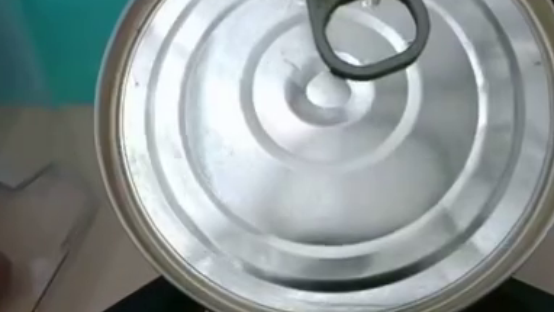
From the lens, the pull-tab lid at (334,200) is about 9.1 centimeters away.
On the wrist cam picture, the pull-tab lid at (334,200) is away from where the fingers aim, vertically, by 2.3 centimeters up.
